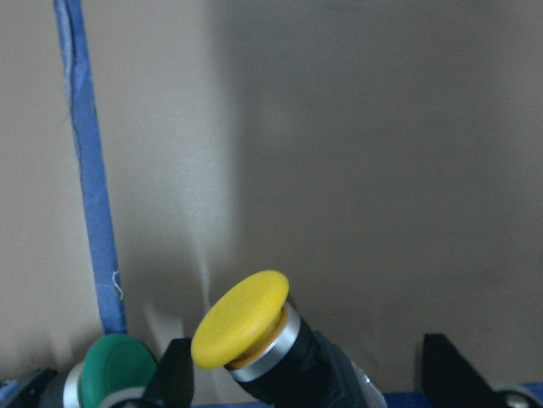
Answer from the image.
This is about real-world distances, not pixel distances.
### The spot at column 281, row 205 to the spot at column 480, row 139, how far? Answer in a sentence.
Between the spot at column 281, row 205 and the spot at column 480, row 139, the distance is 7.8 cm.

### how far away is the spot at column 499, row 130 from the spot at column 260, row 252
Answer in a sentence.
The actual distance between the spot at column 260, row 252 and the spot at column 499, row 130 is close to 9.9 cm.

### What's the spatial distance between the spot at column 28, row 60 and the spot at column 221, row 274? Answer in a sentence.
The straight-line distance between the spot at column 28, row 60 and the spot at column 221, row 274 is 10.6 cm.

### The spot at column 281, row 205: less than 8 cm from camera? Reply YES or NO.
NO.

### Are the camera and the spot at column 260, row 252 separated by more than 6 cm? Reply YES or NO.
YES.

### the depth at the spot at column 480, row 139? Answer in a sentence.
The spot at column 480, row 139 is at a depth of 14.5 cm.

